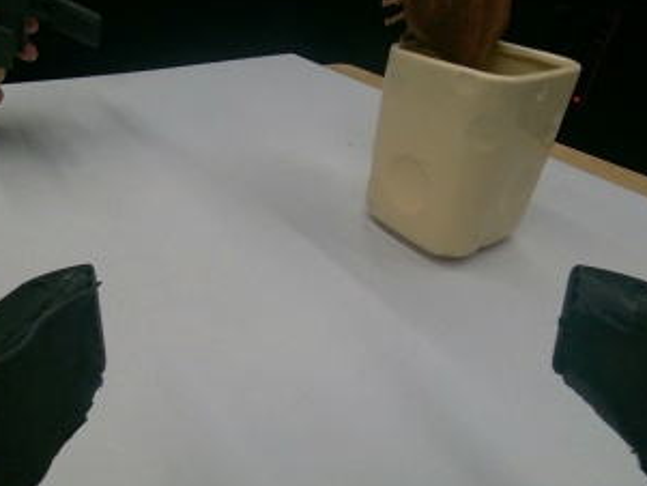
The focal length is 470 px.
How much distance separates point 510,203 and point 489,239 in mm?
25

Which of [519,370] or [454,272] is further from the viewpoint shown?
[454,272]

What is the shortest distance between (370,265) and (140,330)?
0.132m

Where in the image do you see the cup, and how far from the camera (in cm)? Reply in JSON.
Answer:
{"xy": [465, 143], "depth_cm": 23.9}

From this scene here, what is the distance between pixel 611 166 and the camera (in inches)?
19.04

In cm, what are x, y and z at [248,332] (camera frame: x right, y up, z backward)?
(-3.6, -4.3, -22.2)

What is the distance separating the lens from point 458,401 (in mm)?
201

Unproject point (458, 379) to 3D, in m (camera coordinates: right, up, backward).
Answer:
(0.059, -0.061, -0.210)

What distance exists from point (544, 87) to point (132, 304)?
0.232 meters

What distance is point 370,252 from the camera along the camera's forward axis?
0.286 metres

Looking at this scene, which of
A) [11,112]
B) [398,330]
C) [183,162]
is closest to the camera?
[398,330]

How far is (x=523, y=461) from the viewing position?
0.180m

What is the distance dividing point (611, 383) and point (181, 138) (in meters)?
0.386

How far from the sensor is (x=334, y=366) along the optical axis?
0.210 metres

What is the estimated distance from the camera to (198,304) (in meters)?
0.235

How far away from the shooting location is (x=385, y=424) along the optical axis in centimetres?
18.7

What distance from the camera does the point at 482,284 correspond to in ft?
0.886

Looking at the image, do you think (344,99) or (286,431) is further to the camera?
(344,99)
